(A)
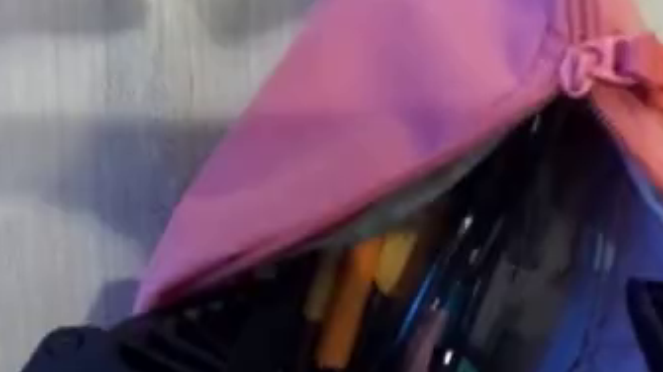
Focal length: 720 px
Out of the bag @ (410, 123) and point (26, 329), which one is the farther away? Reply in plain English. When the bag @ (410, 123) and point (26, 329) are compared by camera distance, the farther is point (26, 329).
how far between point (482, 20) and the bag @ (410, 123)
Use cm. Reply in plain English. The real-world distance between point (482, 20) and the bag @ (410, 123) is approximately 3.2 cm.
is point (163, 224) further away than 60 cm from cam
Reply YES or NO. NO.
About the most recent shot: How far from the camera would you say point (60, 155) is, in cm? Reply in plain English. Point (60, 155) has a depth from the camera of 23.8 cm.
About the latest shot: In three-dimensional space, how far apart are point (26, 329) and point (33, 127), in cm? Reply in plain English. The distance separating point (26, 329) and point (33, 127) is roughly 6.2 cm.
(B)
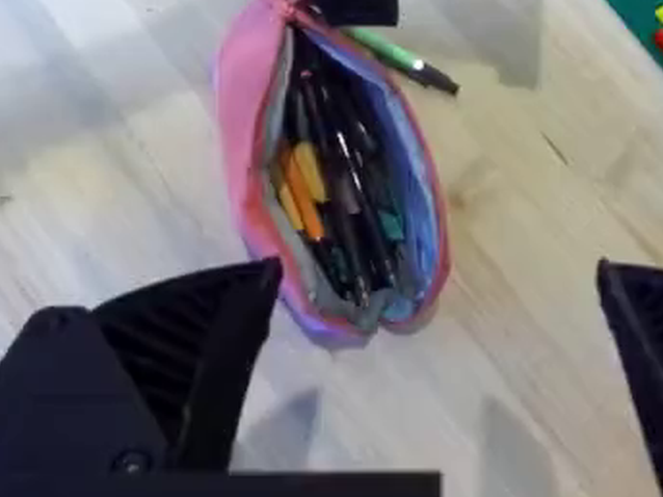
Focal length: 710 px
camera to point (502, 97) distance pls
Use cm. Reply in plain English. The distance from the camera to point (502, 97) comes out to 49.0 cm.
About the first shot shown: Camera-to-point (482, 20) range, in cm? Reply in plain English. Measured from the camera, point (482, 20) is 17.8 cm away.
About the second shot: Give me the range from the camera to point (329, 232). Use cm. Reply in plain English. The depth of point (329, 232) is 42.0 cm.
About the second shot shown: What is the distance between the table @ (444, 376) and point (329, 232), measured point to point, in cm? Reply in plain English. The segment joining the table @ (444, 376) and point (329, 232) has a length of 11.6 cm.
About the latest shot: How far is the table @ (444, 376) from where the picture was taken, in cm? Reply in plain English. The camera is separated from the table @ (444, 376) by 43.8 cm.
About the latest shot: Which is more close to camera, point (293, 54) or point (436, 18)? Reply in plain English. Between point (436, 18) and point (293, 54), the nearer to the camera turns out to be point (293, 54).
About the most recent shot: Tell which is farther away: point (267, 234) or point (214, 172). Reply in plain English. Seen from the camera, of point (267, 234) and point (214, 172) the further one is point (214, 172).
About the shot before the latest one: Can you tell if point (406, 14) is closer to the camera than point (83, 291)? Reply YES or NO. YES.
